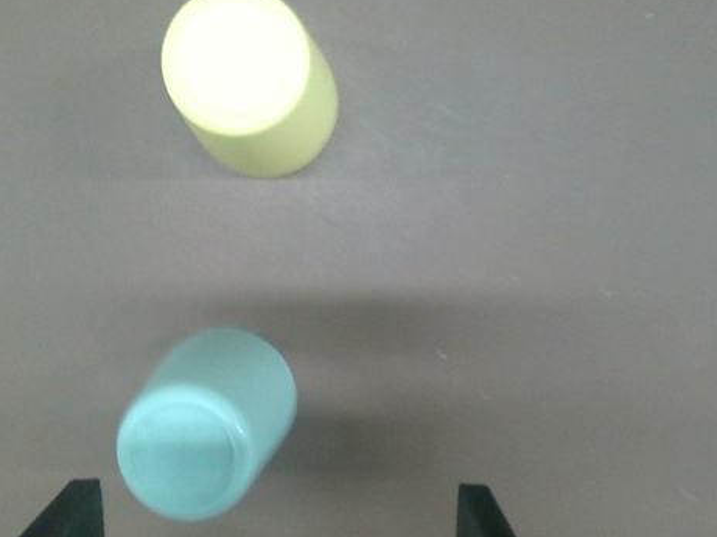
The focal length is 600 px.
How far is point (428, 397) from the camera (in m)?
0.316
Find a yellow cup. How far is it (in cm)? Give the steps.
Location: (248, 75)
Opposite edges: (188, 123), (310, 39)
Size in pixels = sqrt((310 - 188)^2 + (123 - 39)^2) = 148 px
Physical size ≈ 5.6 cm
Distance = focal length * physical size / size in pixels = 600 * 5.6 / 148 = 22.7 cm
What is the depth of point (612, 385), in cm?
31.2
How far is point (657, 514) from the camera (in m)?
0.318
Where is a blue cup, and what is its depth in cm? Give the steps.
Location: (213, 413)
Opposite edges: (148, 382), (263, 465)
Size in pixels = sqrt((263 - 148)^2 + (465 - 382)^2) = 142 px
Physical size ≈ 5.4 cm
Distance = focal length * physical size / size in pixels = 600 * 5.4 / 142 = 22.8 cm
